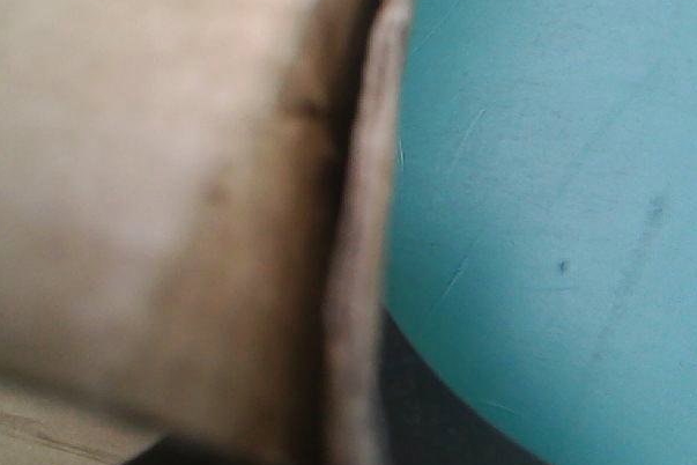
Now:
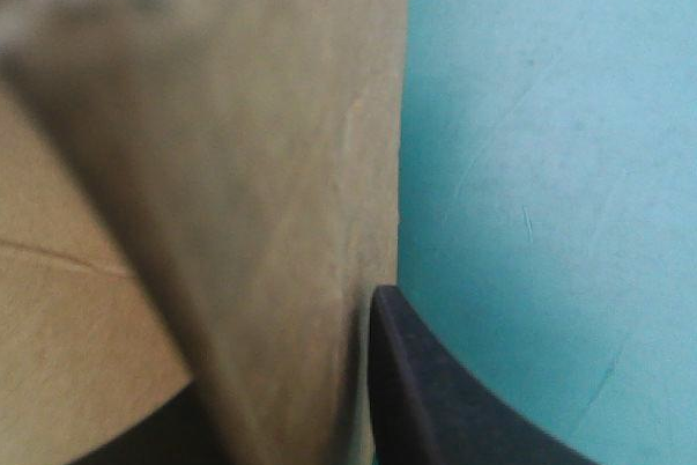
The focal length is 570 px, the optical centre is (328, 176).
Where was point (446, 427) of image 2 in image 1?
on the gripper
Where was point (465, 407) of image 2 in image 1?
on the gripper
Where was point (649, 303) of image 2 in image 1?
[511, 217]
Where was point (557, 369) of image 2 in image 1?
[429, 273]
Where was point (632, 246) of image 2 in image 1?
[501, 170]
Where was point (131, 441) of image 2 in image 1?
on the gripper
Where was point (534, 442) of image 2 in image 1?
on the gripper
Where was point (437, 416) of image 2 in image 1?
on the gripper
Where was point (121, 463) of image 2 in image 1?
on the gripper
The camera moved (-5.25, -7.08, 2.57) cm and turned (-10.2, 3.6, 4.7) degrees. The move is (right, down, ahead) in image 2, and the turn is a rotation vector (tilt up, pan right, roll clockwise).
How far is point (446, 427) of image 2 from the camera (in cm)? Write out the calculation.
In image 1: it moves with the camera, so can't triangulate
Depth: about 7.1 cm
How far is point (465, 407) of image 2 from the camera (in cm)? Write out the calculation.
In image 1: it moves with the camera, so can't triangulate
Depth: about 7.6 cm
